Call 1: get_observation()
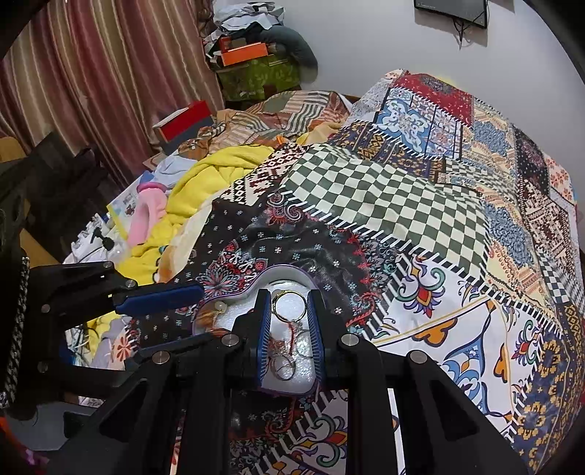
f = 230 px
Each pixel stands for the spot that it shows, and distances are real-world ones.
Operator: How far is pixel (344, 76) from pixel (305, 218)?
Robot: Looks like 152.5 cm.
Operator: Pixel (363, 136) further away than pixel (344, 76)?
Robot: no
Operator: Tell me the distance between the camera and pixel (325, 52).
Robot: I'd say 112.2 cm.
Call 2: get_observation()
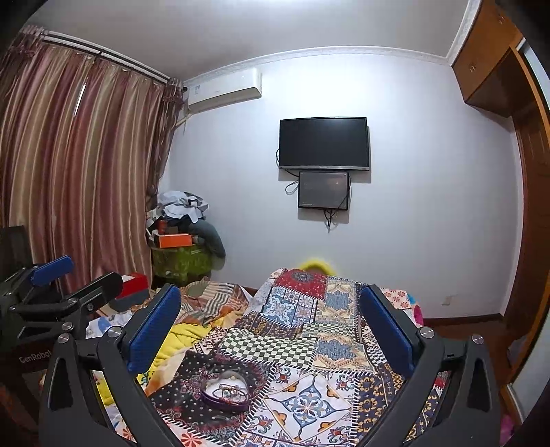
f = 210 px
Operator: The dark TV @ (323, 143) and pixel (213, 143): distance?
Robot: About 111.1 cm, straight-line.
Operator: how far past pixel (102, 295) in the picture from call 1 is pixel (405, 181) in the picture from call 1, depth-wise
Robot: The gap is 14.3 cm.
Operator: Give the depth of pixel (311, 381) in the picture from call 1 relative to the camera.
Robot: Looks like 13.0 cm.
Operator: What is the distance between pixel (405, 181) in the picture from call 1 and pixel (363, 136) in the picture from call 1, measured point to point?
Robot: Around 21.4 cm, point to point.
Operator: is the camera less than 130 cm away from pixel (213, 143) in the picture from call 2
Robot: no
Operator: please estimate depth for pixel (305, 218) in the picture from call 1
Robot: Roughly 24.4 cm from the viewpoint.
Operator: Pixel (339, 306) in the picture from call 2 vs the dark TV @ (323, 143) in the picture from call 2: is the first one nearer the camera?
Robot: yes
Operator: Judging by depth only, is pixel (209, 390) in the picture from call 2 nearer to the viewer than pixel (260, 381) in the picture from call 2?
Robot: yes
